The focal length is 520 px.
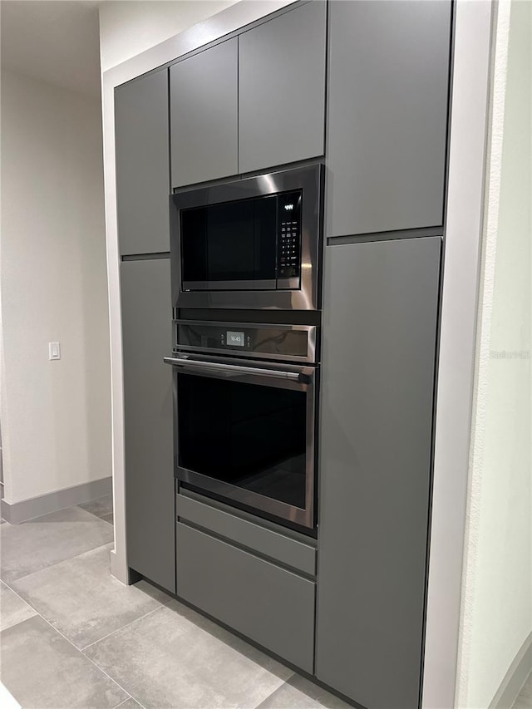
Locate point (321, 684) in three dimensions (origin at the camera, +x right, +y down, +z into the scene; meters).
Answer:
(0.19, 1.15, 1.81)

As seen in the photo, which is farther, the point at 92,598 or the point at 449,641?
the point at 92,598

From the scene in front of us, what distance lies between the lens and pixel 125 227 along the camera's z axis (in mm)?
2268

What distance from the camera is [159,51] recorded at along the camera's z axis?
6.68ft

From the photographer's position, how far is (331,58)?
5.02ft

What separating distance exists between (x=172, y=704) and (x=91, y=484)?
1.98m

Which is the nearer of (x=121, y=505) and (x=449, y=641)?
(x=449, y=641)

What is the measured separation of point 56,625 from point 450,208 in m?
2.21

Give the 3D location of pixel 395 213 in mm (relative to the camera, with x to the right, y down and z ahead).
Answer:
(358, -392, 1438)

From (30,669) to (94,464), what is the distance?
167 cm

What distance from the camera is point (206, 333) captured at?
199 cm

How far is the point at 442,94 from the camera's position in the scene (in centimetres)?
132

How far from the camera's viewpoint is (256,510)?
1899 millimetres

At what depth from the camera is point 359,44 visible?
1468 millimetres

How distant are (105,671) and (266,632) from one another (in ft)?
2.02

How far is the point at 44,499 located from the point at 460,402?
2.83 m

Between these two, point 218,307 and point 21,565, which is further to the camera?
point 21,565

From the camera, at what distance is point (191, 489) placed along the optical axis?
7.04ft

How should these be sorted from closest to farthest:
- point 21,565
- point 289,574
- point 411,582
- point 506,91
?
1. point 506,91
2. point 411,582
3. point 289,574
4. point 21,565

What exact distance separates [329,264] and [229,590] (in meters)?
1.30

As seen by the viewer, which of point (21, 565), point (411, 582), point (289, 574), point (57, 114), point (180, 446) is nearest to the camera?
point (411, 582)

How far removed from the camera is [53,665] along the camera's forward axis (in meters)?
1.96

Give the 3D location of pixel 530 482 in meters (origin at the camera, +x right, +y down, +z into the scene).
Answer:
(0.95, 0.46, 1.85)
